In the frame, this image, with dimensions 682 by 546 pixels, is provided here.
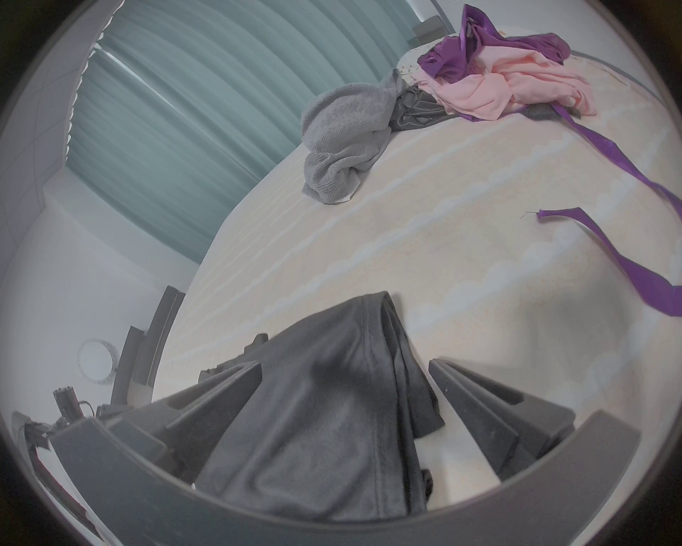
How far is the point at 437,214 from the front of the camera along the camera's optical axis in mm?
139

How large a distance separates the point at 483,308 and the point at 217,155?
180.8 centimetres

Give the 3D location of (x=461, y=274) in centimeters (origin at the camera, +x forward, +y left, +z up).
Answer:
(10.6, -7.8, -0.1)

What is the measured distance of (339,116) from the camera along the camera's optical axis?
22.0cm

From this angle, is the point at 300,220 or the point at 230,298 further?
the point at 230,298

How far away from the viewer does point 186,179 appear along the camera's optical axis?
1.26 metres

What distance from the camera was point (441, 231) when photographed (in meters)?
0.13

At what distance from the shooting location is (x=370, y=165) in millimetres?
250

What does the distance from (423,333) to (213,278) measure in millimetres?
618

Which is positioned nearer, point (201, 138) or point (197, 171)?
point (201, 138)

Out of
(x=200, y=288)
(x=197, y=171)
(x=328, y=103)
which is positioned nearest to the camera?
(x=328, y=103)

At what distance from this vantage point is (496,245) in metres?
0.10

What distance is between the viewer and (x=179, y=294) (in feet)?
5.98

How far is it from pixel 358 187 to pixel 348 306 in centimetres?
17.8

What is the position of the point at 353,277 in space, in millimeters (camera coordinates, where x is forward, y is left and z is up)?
(161, -12, -4)

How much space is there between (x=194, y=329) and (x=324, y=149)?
0.54 metres

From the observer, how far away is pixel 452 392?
0.207 feet

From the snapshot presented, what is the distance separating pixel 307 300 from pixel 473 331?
0.14 m

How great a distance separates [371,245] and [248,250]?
338 millimetres

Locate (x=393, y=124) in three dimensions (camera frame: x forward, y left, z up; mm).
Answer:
(257, -90, 256)

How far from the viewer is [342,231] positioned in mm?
206

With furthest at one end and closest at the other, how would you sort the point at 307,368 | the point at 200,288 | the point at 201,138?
the point at 201,138 > the point at 200,288 > the point at 307,368

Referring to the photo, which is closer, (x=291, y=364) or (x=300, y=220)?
(x=291, y=364)
